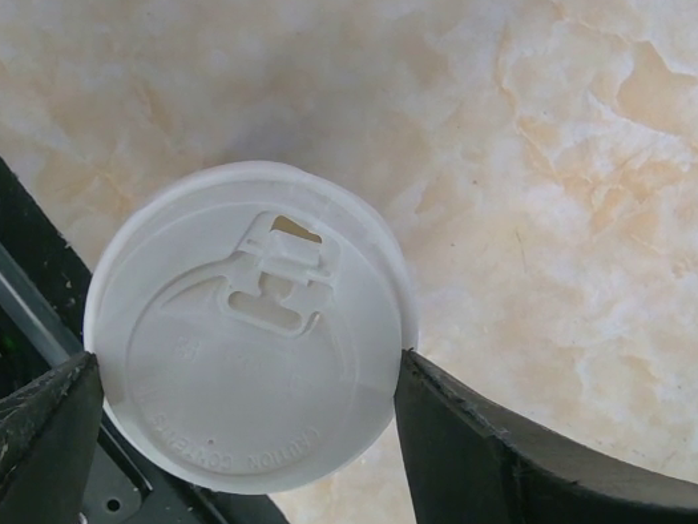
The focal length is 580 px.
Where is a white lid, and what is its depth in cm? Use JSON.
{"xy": [250, 310], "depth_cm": 13.9}
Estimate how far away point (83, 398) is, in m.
0.126
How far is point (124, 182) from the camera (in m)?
0.251
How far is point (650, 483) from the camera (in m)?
0.069
